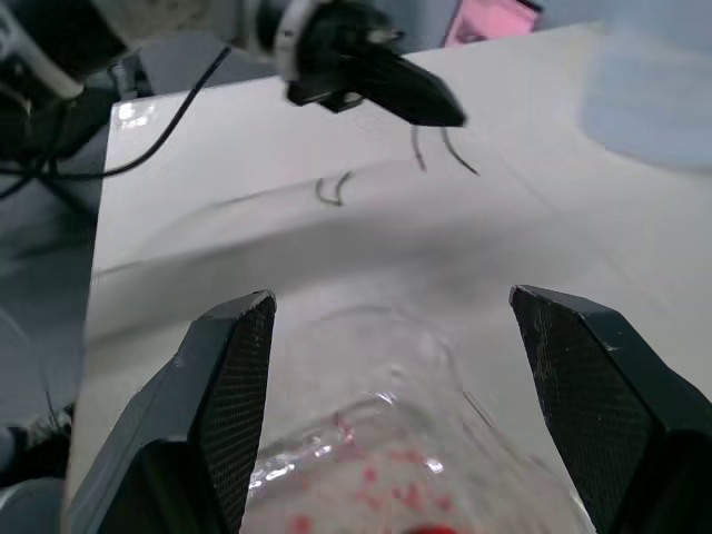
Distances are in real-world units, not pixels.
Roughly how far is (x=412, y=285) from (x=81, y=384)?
9.36 inches

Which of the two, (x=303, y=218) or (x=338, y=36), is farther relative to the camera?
(x=303, y=218)

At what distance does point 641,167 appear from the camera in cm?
42.1

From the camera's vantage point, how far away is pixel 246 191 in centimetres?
42.8

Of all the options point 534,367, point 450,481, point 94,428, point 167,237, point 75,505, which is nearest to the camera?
point 75,505

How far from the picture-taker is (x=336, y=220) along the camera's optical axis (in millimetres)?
386

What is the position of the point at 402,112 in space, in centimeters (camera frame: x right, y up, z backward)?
(2.7, 9.3, -26.1)

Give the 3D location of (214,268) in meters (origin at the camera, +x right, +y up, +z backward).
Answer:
(-0.117, 0.000, -0.357)

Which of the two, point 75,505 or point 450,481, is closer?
point 75,505

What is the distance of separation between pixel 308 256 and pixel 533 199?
0.207 metres

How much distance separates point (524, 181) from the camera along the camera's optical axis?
1.344ft

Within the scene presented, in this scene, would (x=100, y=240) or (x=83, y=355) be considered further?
(x=100, y=240)

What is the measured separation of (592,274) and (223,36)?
11.93 inches

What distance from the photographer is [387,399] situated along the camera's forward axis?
0.859ft

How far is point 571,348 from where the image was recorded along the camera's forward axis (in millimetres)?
76

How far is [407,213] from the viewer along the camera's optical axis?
386mm

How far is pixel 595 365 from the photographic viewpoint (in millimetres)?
69

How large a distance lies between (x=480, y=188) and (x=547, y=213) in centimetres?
6.4

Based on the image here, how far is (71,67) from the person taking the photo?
0.249 meters

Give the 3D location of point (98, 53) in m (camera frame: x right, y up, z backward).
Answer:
(-0.149, 0.124, -0.249)

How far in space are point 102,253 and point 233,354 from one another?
37.5 cm

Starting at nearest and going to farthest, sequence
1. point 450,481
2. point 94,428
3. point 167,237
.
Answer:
point 450,481
point 94,428
point 167,237

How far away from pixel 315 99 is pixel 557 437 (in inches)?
8.88
